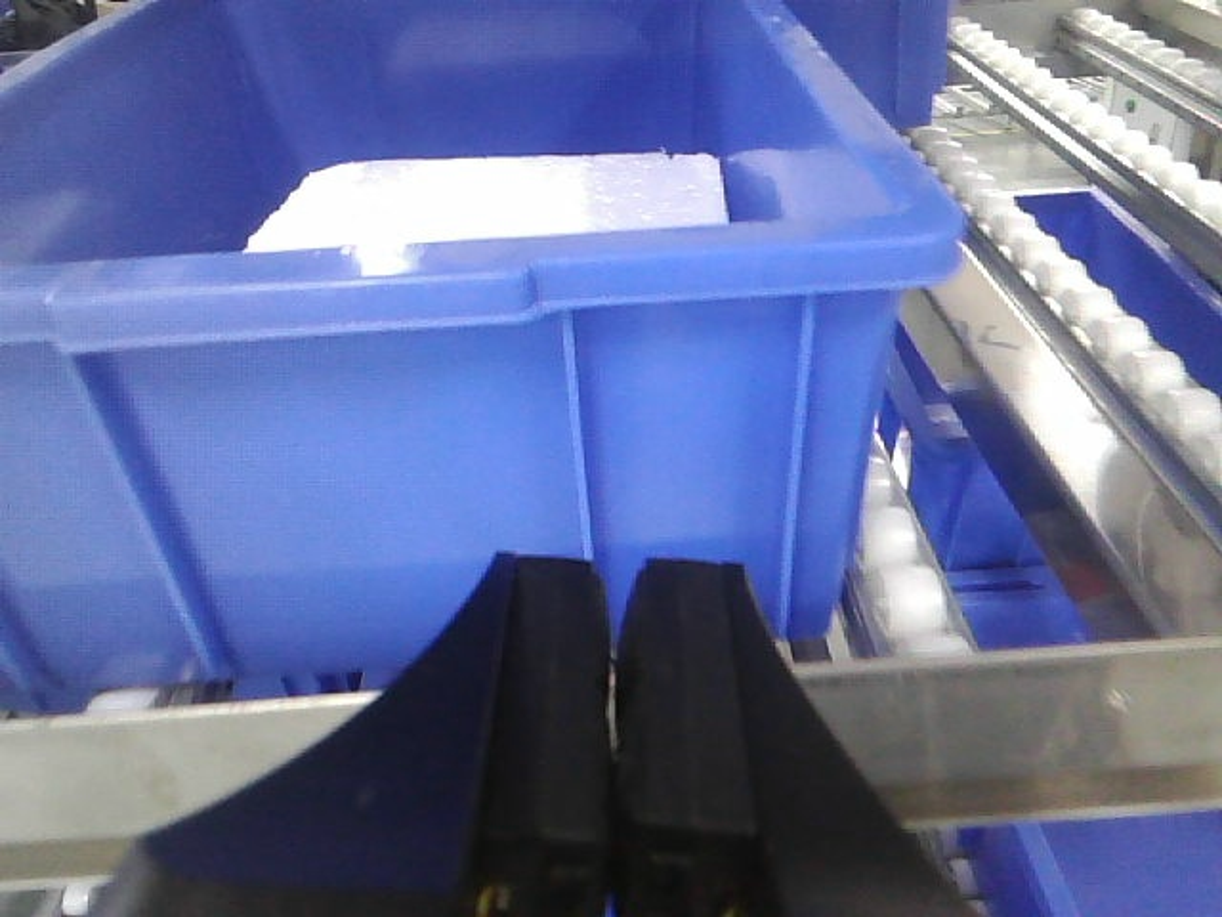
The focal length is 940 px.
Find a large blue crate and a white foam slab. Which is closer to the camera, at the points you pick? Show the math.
Large blue crate: pixel (480, 362), depth ~ 26.4 cm
White foam slab: pixel (497, 203), depth ~ 50.9 cm
Comparison: 26.4 < 50.9
Answer: large blue crate
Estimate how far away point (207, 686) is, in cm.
34.9
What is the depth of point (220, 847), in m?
0.064
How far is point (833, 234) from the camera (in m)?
0.237
